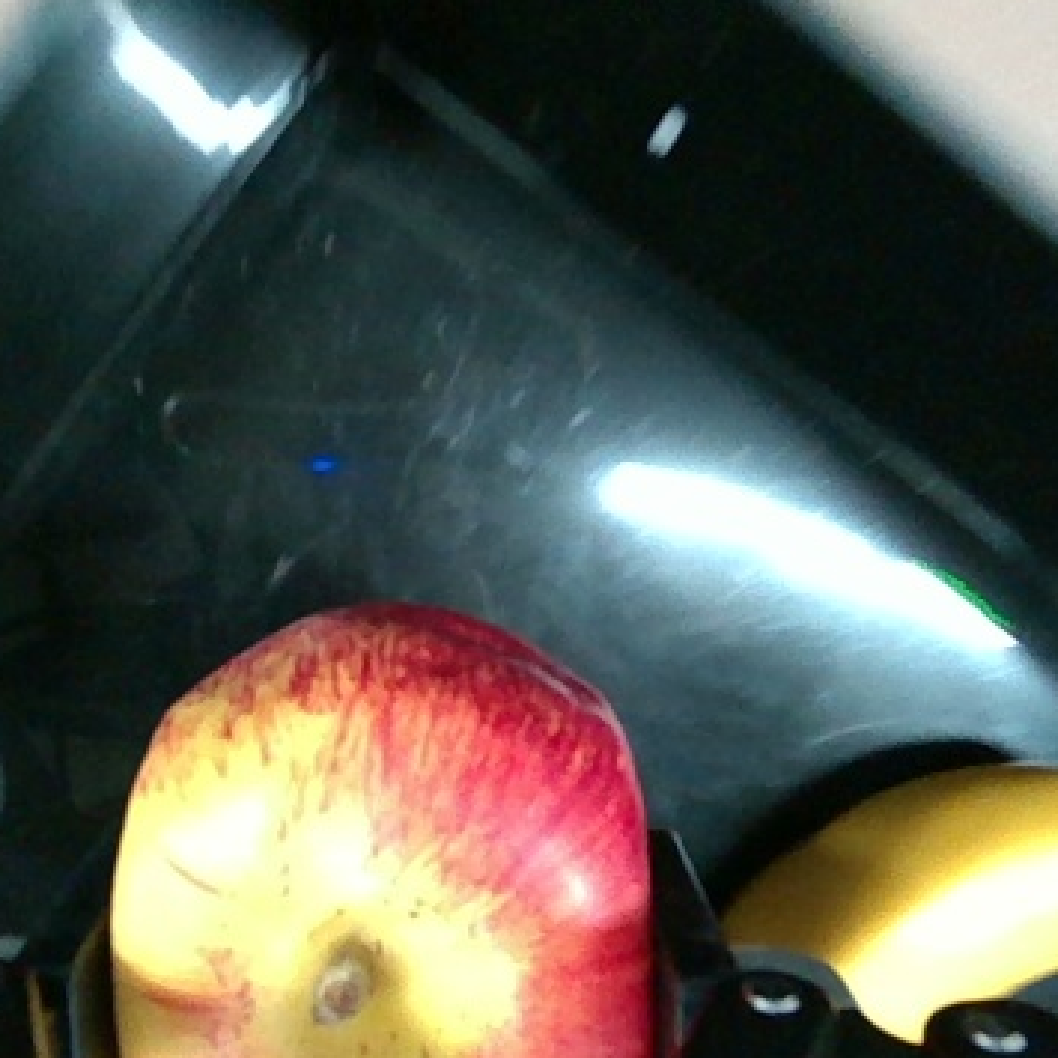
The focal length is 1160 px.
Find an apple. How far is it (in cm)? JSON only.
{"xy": [385, 973], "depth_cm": 12.8}
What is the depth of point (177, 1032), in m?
0.127
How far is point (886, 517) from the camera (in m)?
0.242
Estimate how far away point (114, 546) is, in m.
0.225
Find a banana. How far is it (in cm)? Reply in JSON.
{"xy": [970, 883], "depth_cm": 21.2}
